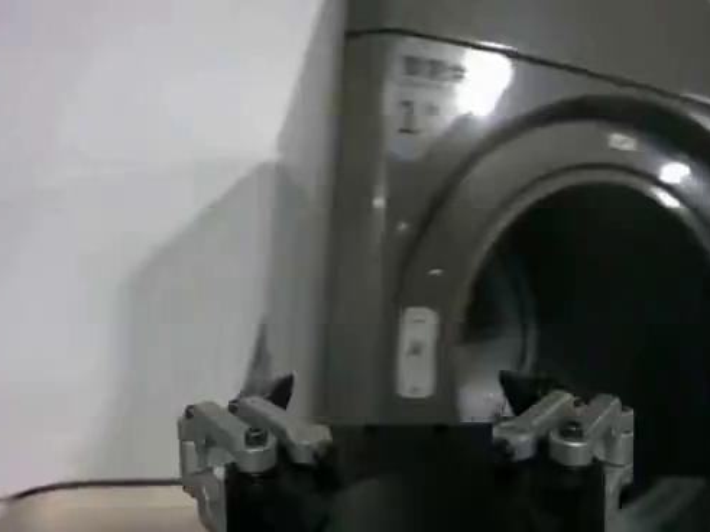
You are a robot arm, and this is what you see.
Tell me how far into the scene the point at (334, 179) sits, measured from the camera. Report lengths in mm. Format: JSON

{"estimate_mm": 429}

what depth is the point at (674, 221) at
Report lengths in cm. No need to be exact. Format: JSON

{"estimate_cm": 55}

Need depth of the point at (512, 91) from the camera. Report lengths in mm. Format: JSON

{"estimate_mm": 451}

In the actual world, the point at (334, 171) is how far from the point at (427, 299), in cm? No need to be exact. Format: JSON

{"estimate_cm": 14}

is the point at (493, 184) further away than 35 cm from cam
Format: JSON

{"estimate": true}

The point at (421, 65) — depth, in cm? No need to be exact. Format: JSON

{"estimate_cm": 43}

